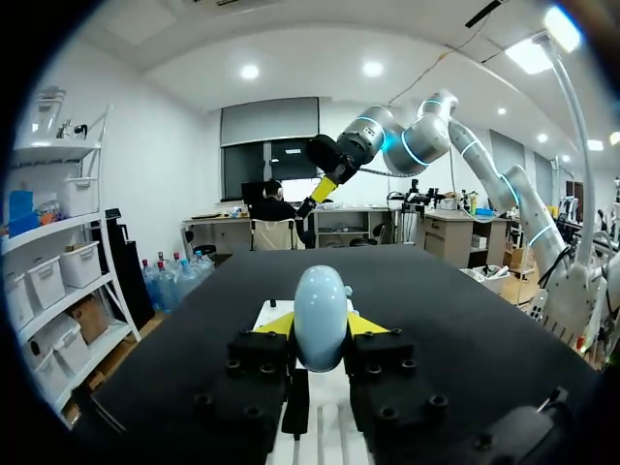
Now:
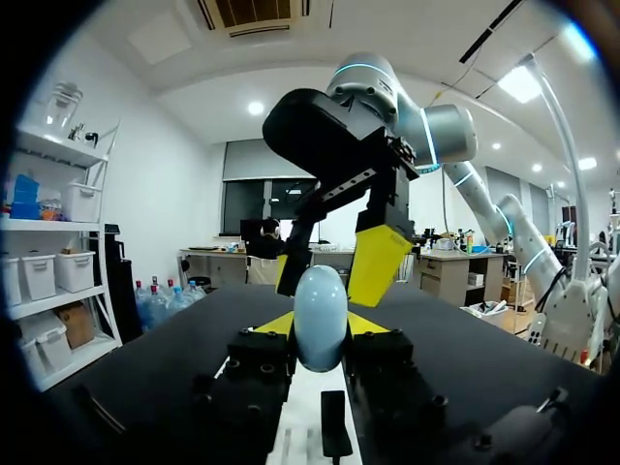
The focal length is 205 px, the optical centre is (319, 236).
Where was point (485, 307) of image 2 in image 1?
[488, 271]
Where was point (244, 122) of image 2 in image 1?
[238, 87]
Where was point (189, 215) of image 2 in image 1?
[189, 185]
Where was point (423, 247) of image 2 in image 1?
[427, 206]
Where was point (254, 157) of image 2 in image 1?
[251, 120]
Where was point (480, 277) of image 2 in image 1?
[483, 240]
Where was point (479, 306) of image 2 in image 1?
[481, 269]
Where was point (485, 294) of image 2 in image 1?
[488, 257]
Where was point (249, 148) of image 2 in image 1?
[245, 112]
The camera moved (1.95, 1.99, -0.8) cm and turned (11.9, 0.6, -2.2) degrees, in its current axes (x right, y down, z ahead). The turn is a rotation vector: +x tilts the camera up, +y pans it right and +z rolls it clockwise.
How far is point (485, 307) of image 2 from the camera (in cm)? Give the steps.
In image 1: (488, 271)
Lens distortion: too large to triangulate
Estimated depth ≈ 123.3 cm
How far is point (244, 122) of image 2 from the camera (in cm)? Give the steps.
In image 1: (238, 87)
Lens distortion: too large to triangulate
Estimated depth ≈ 233.7 cm
